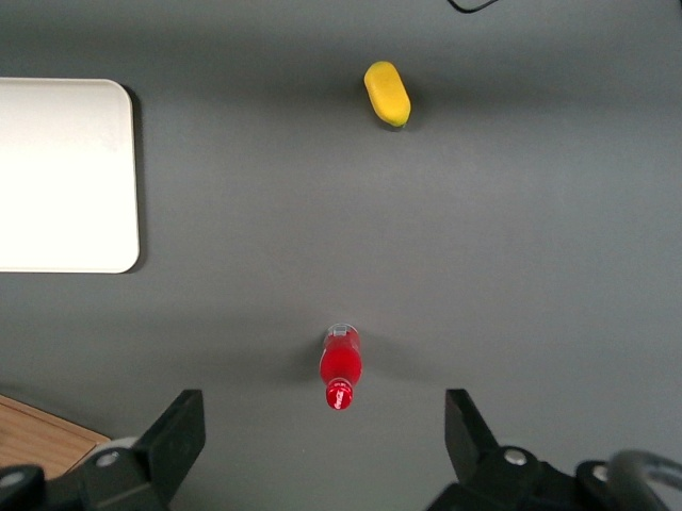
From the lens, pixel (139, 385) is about 0.615 m away.
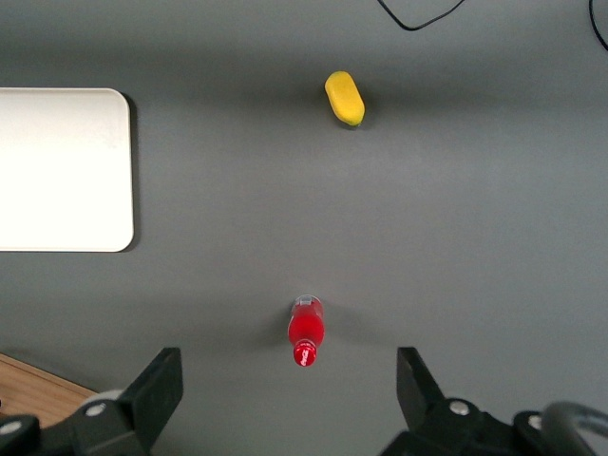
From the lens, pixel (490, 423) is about 0.096 m away.
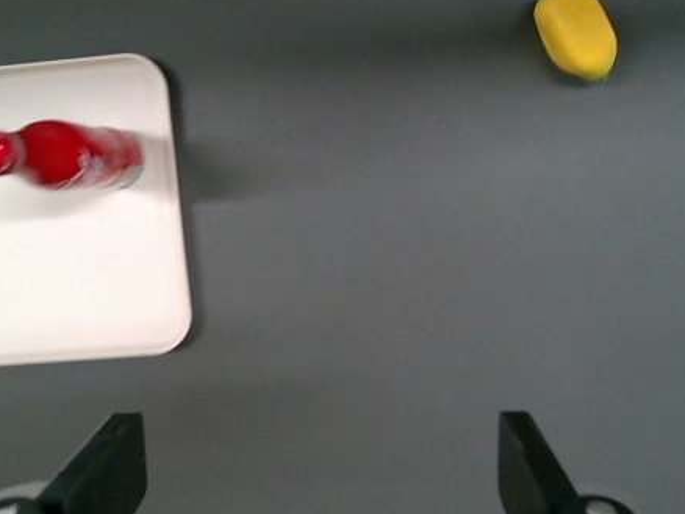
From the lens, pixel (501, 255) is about 0.535 m away.
